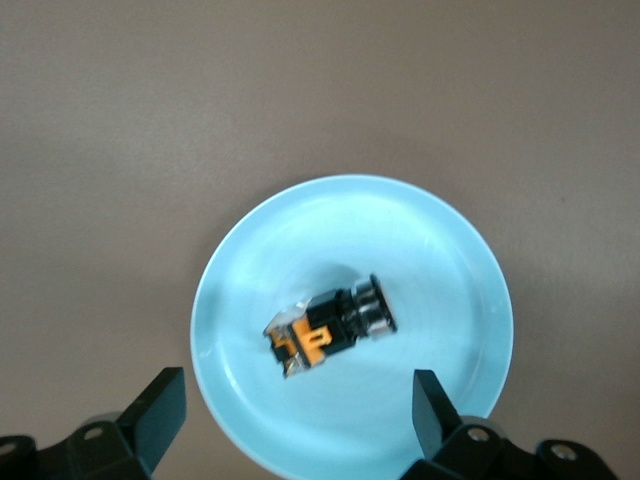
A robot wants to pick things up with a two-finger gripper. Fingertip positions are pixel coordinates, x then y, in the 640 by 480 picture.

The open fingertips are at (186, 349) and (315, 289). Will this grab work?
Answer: No

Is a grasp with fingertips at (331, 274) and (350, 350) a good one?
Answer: Yes

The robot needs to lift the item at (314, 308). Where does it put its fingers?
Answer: [[311, 278], [347, 356]]

